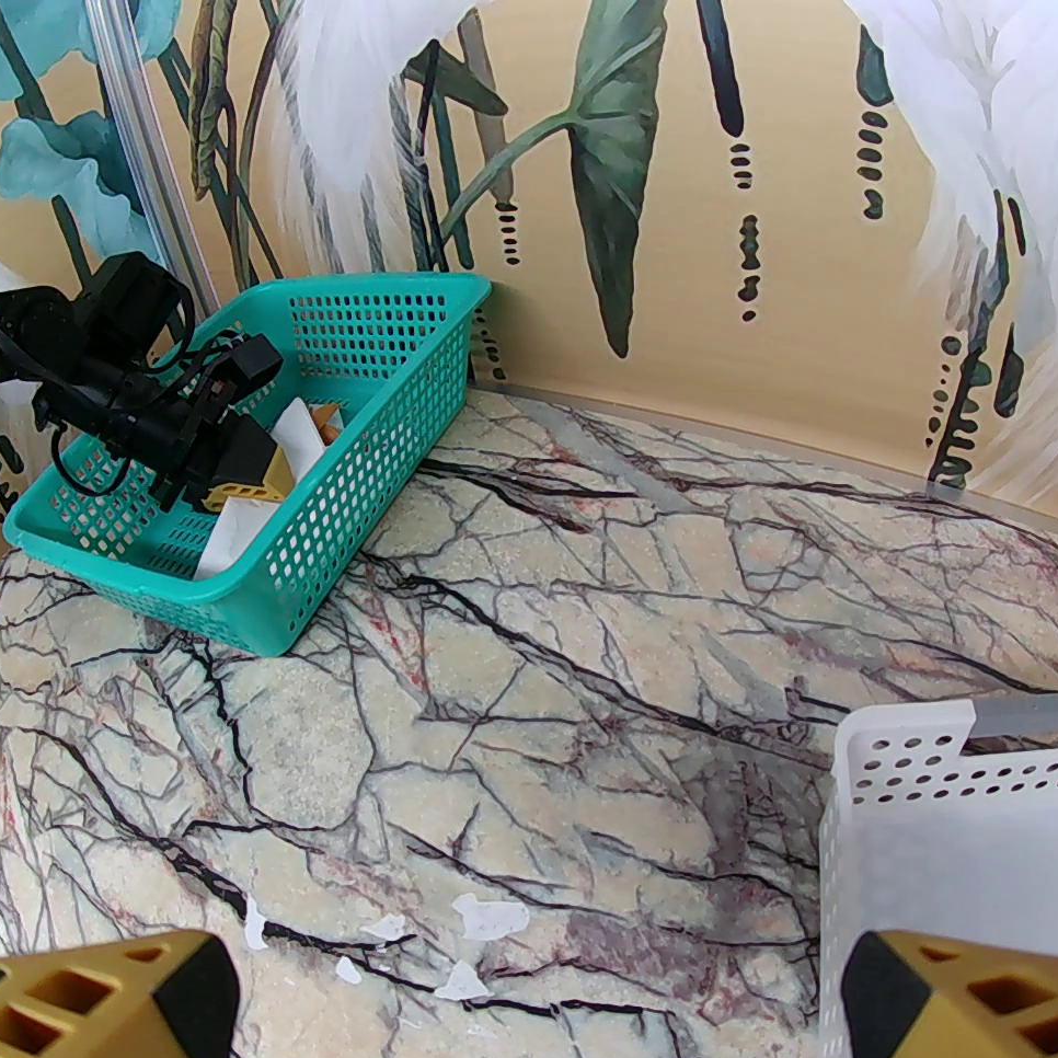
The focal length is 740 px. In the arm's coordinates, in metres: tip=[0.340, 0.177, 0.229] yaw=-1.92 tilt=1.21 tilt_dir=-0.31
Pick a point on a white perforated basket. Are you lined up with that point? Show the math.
White perforated basket: pixel (1010, 789)
Where the gripper would land, going straight down: (613, 1048)
Offset right in the image ≈ 0.199 m
Offset up in the image ≈ 0.091 m
Image right, in the arm's axes = (cos(yaw), sin(yaw)) = (cos(-1.92), sin(-1.92)) = (-0.342, -0.940)
Image up, in the arm's axes = (-sin(yaw), cos(yaw)) = (0.940, -0.342)
Move = offset right × image right + offset up × image up = 0.199 × (-0.342, -0.940) + 0.091 × (0.940, -0.342) = (0.017, -0.218) m
New position = tip + move = (0.340, 0.177) + (0.017, -0.218) = (0.357, -0.041) m
Length of the move = √(0.017² + (-0.218)²) = 0.219 m
Lined up (within 0.02 m)? 0.219 ≥ 0.02, so no
